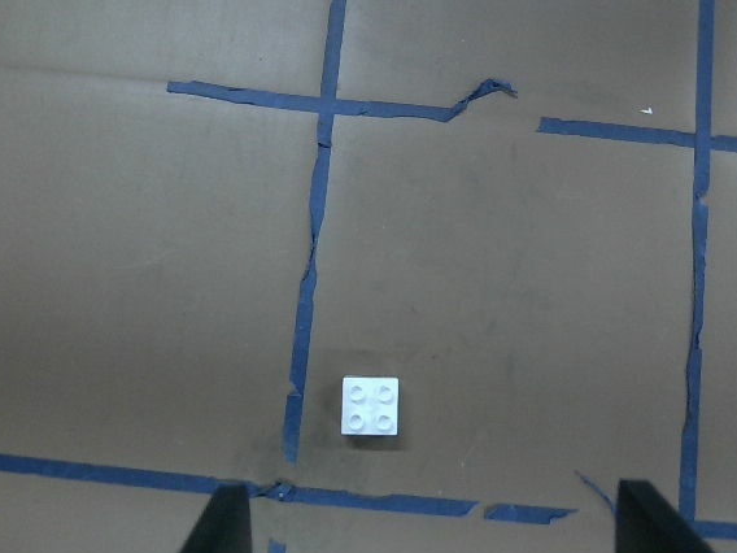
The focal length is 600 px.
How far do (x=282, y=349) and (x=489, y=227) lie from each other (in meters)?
0.148

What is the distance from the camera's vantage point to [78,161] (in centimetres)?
38.2

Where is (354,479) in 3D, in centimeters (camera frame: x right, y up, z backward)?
(-0.8, -12.1, -35.7)

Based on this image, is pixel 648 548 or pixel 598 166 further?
pixel 598 166

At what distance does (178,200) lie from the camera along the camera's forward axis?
1.238 ft

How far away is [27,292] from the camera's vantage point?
37.4cm

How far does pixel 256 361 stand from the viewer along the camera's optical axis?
0.366 m

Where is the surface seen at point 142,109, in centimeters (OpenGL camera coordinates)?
(-14.3, 10.5, -38.4)

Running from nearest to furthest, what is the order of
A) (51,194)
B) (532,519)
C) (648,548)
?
(648,548) → (532,519) → (51,194)

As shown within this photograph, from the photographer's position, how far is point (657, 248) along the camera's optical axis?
36.5 cm

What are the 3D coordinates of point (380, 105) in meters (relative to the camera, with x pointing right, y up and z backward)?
(0.008, 0.108, -0.380)

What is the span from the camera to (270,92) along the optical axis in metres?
0.383

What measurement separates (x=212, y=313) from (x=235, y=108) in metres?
0.130

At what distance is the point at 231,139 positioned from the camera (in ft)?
1.248

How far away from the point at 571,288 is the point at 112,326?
0.923 feet

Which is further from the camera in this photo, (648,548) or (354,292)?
(354,292)

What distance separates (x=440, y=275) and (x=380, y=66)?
0.139m

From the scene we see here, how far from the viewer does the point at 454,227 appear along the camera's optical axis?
1.215 feet

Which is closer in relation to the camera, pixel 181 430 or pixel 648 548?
pixel 648 548

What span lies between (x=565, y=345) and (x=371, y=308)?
0.393 feet

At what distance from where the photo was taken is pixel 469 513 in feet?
1.157

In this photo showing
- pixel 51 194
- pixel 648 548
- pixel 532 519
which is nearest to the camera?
pixel 648 548

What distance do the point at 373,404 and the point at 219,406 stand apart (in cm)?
9.4
